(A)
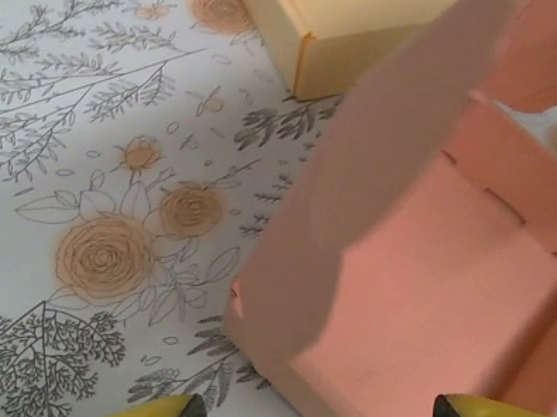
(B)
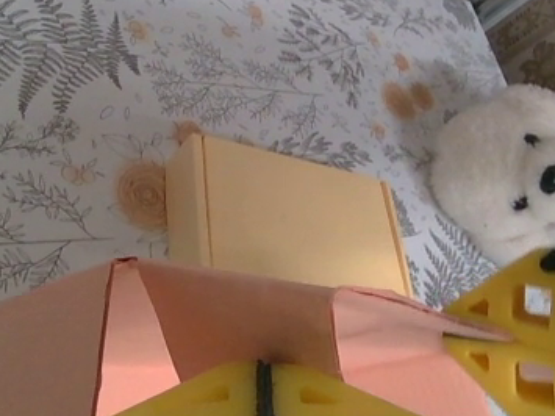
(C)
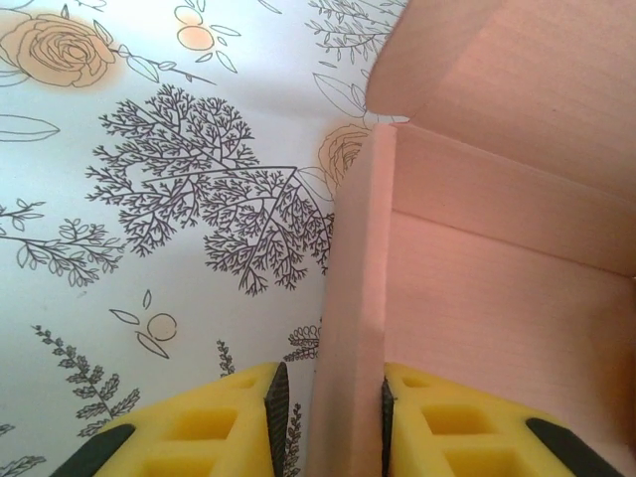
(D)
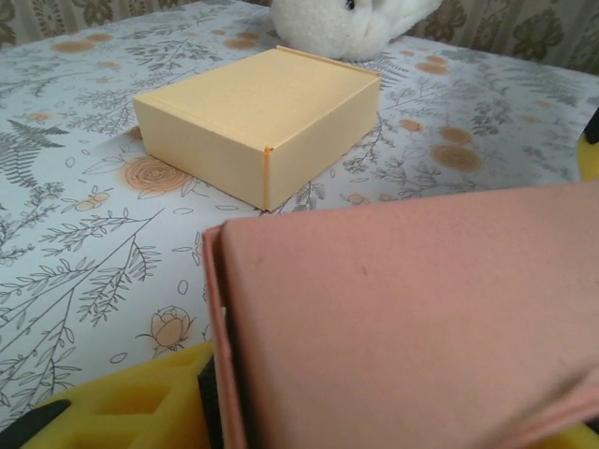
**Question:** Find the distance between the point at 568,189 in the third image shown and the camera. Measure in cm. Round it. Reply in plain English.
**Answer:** I'd estimate 13 cm.

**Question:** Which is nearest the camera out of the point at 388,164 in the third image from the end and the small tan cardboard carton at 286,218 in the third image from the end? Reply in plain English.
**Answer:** That's the small tan cardboard carton at 286,218 in the third image from the end.

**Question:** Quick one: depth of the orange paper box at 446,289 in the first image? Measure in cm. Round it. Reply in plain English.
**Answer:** It's roughly 24 cm from the lens.

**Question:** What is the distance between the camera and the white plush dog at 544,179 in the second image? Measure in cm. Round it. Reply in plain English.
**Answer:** Looks like 46 cm.

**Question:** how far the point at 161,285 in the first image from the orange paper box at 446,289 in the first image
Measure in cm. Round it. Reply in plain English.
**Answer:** roughly 12 cm

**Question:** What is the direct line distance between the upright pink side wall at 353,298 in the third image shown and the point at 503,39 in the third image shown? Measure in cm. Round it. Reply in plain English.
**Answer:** About 7 cm, straight-line.

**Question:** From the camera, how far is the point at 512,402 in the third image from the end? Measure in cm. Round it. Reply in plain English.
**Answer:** About 16 cm from the camera.

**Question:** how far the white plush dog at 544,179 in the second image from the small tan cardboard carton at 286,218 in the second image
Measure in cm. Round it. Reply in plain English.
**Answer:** The distance is about 22 cm.

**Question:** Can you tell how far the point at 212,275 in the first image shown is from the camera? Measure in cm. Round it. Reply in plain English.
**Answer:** It's roughly 24 cm from the lens.

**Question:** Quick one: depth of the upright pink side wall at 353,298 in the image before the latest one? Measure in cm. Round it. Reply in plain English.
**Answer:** 9 cm.

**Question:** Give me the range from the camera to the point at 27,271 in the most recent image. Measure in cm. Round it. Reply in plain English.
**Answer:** Estimated at 17 cm.

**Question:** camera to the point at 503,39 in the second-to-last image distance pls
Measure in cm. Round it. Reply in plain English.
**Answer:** Its depth is about 9 cm.

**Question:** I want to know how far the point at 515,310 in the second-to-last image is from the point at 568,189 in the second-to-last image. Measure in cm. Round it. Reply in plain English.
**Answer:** My estimate is 5 cm.

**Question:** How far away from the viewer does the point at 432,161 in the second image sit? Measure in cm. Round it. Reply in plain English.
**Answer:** 54 cm or so.

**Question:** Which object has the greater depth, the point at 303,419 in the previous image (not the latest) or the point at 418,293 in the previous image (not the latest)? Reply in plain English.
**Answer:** The point at 418,293 in the previous image (not the latest) is more distant.

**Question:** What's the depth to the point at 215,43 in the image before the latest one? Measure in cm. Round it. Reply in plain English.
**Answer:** Looks like 14 cm.

